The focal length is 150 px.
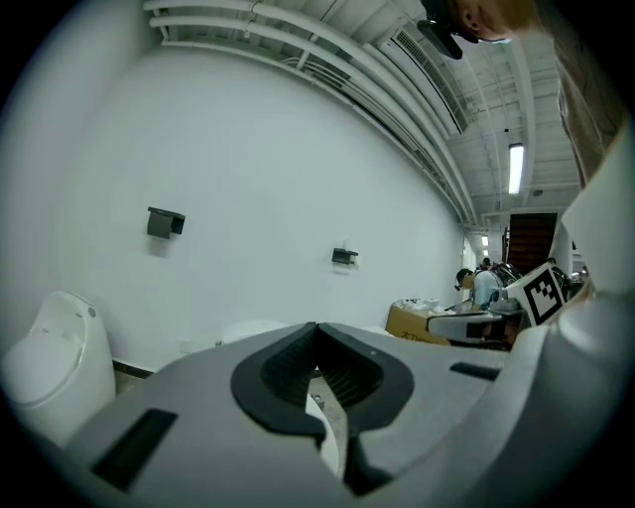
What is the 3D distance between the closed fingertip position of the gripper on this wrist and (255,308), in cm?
88.9

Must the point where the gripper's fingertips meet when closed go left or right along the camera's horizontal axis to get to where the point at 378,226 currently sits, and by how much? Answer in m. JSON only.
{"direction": "right", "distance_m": 0.591}

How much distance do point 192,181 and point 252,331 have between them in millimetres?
860

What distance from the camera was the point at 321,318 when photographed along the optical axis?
42.52 inches

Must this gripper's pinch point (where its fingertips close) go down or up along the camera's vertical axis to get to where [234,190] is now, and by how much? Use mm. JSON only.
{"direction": "up", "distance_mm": 401}

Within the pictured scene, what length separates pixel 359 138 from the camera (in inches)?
48.48

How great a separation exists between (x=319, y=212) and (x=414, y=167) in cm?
182.3

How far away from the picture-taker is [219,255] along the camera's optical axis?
75.6 cm

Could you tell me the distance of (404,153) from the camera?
164.3 centimetres

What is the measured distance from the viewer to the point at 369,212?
1286 mm

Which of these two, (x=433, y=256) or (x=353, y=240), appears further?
(x=433, y=256)

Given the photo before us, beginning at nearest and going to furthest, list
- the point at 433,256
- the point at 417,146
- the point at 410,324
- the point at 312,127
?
the point at 312,127, the point at 410,324, the point at 417,146, the point at 433,256

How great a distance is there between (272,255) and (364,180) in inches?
41.16

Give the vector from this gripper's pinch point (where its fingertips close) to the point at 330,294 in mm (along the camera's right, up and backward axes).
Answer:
(110, -280, -1001)

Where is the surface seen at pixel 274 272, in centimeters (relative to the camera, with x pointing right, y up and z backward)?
(-25.6, -13.6, -90.8)

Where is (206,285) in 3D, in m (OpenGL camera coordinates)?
(-0.609, -0.196, -0.723)

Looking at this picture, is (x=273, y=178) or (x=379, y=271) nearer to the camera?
(x=273, y=178)

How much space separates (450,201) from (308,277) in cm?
322.8

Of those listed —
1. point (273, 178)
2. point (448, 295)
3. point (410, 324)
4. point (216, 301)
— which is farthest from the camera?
point (448, 295)

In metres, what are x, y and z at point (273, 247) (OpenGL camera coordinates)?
(-0.259, 0.019, -0.902)

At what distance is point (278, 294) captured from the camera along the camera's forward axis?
3.028 ft

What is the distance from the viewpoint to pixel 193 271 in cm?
68.9

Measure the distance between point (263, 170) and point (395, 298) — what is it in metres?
1.75

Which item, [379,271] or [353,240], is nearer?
[353,240]

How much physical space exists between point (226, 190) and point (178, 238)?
0.39 metres

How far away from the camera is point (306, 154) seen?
0.98 m

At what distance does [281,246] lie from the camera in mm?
925
